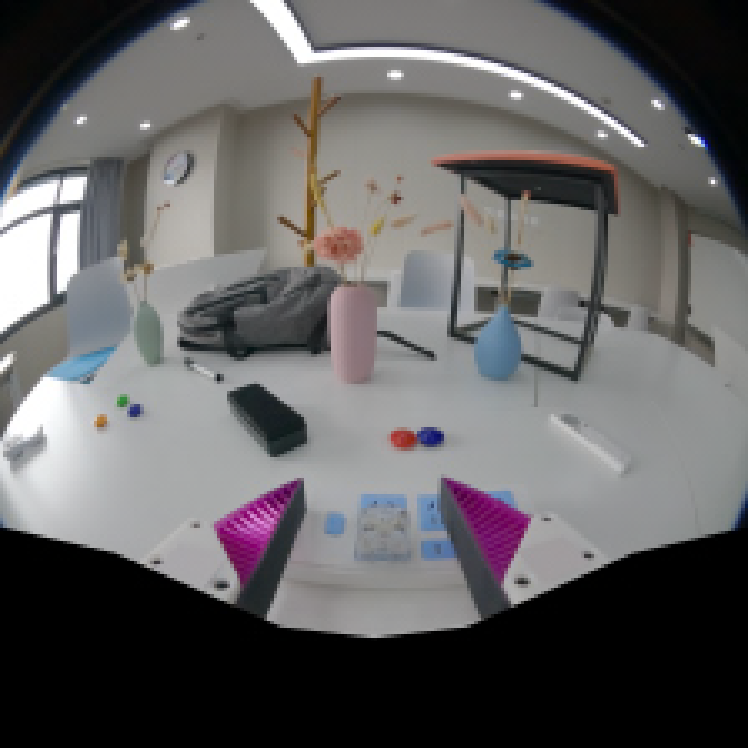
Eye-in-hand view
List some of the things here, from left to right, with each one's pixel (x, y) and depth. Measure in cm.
1. green vase: [148, 338], 49.8 cm
2. gray backpack: [288, 305], 57.2 cm
3. pink vase: [352, 308], 43.3 cm
4. clear plastic box: [385, 529], 15.7 cm
5. red ball: [402, 439], 32.6 cm
6. blue ball: [432, 435], 33.1 cm
7. blue vase: [499, 345], 47.3 cm
8. black metal frame stand: [586, 342], 47.2 cm
9. white remote control: [606, 449], 27.4 cm

